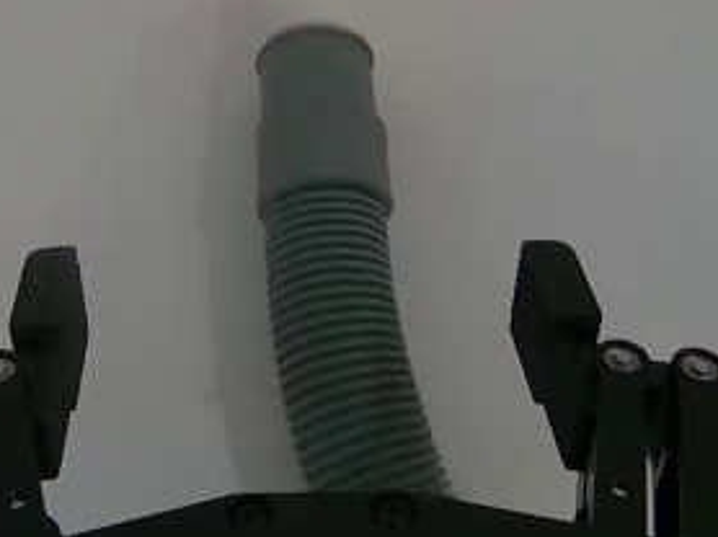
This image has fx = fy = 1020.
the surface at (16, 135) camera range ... 0.19 metres.
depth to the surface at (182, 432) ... 0.17 metres.
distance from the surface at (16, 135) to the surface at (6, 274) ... 0.03 metres.
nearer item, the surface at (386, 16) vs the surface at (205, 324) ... The surface at (205, 324).
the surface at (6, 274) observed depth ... 0.18 metres.
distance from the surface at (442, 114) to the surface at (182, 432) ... 0.08 metres.
